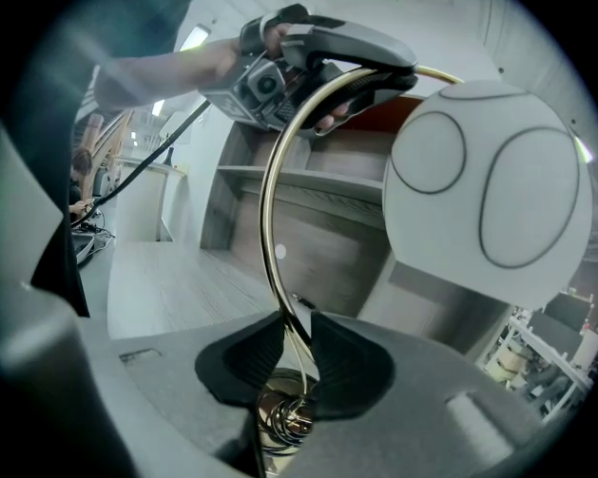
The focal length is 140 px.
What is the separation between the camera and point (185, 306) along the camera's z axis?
0.804 ft

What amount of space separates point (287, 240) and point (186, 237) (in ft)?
3.255

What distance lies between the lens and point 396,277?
1.001ft

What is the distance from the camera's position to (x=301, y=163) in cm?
41.1

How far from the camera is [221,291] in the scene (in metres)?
0.346

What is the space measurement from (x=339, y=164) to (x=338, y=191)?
11.3 centimetres

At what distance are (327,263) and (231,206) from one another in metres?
0.473

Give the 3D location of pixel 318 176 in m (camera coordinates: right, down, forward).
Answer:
(0.039, -0.123, 0.267)

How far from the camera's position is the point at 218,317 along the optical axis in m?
0.257

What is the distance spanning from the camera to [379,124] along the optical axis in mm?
288

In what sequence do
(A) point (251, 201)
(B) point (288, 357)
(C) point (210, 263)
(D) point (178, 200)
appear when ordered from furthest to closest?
1. (D) point (178, 200)
2. (A) point (251, 201)
3. (C) point (210, 263)
4. (B) point (288, 357)

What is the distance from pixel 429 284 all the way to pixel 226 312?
18.73 inches

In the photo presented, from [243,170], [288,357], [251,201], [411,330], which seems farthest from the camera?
[251,201]

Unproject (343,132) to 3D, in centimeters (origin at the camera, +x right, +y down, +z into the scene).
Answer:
(13.7, -32.7, 37.1)

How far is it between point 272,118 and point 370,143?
345mm

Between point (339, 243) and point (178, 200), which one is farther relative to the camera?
point (178, 200)

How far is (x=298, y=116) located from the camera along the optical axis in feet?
0.253

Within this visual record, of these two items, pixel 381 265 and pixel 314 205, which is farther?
pixel 314 205

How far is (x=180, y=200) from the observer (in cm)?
109.8

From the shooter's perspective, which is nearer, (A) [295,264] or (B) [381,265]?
(B) [381,265]

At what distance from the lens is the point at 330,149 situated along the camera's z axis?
394 mm

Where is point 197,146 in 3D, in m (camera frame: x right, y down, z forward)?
(-0.899, -0.816, 0.983)

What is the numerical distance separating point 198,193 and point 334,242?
1012 mm
